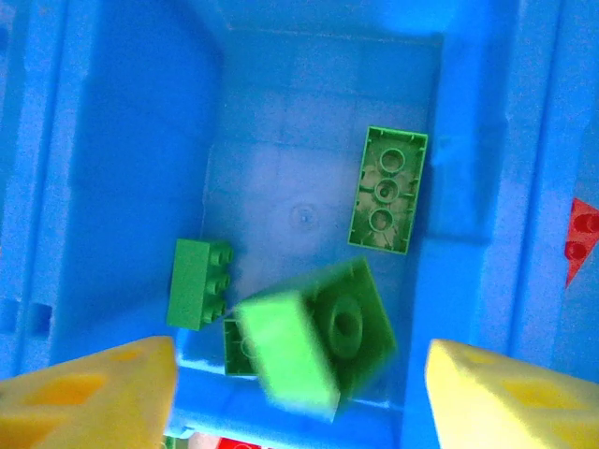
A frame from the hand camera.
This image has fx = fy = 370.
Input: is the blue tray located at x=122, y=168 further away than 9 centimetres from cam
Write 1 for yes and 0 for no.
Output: 1
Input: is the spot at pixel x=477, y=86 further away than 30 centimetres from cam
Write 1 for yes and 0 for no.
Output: 0
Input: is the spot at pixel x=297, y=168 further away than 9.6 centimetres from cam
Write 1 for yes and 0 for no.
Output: 1
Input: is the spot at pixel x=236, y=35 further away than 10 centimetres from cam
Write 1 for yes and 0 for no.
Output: 1
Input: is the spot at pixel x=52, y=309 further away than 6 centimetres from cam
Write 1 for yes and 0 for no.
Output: 1
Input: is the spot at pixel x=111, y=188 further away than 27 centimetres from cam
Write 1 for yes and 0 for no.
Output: 0
